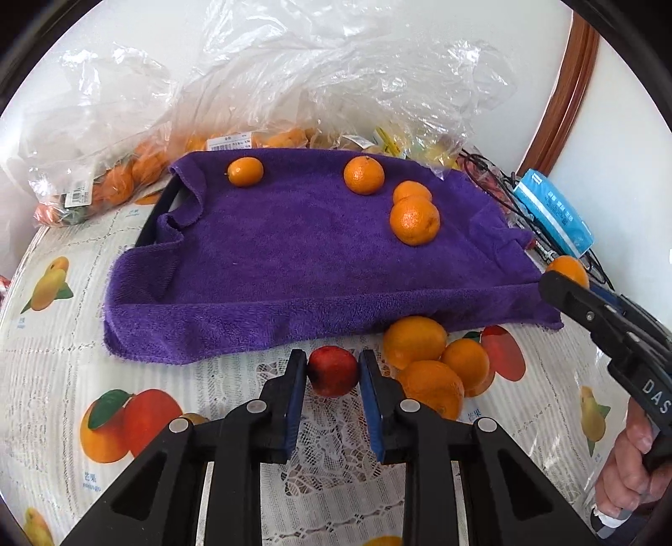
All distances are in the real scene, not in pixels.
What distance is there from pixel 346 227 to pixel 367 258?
0.038m

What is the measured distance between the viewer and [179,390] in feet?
0.389

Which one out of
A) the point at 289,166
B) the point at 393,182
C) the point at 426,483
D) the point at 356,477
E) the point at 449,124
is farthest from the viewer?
the point at 393,182

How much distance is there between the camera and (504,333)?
17.9cm

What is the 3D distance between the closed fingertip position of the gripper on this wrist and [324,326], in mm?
18

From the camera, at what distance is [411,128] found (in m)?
0.219

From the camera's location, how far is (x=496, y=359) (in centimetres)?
16.3

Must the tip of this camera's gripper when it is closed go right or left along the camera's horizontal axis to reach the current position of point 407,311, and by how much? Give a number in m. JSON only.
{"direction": "right", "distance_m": 0.043}

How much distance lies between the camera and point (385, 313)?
0.138m

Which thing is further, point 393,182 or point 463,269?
point 393,182

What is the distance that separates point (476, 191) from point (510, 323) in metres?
0.160

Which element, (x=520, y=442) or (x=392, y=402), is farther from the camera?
(x=520, y=442)

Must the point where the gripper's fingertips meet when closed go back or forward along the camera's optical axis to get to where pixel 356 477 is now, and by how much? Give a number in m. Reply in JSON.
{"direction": "back", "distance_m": 0.023}

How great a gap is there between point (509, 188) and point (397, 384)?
439mm

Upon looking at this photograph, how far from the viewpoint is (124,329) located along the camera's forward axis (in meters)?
0.105

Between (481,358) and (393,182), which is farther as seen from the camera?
(393,182)

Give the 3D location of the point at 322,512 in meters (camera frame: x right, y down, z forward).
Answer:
(-0.005, 0.108, 0.092)

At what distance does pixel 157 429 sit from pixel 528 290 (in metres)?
0.273

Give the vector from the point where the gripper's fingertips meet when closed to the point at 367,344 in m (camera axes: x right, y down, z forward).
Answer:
(0.022, -0.002, 0.026)

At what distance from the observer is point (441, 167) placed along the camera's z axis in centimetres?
23.1

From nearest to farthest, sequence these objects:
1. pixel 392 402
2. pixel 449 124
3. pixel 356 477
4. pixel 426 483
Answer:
pixel 426 483 < pixel 392 402 < pixel 356 477 < pixel 449 124

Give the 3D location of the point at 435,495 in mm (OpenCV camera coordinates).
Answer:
(24, 47, 42)

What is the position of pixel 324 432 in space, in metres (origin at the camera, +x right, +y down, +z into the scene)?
(-0.004, 0.073, 0.121)

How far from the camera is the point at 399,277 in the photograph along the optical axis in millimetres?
194

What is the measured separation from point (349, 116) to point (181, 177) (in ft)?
0.656

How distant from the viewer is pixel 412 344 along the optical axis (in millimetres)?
133

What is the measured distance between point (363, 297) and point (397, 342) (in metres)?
0.031
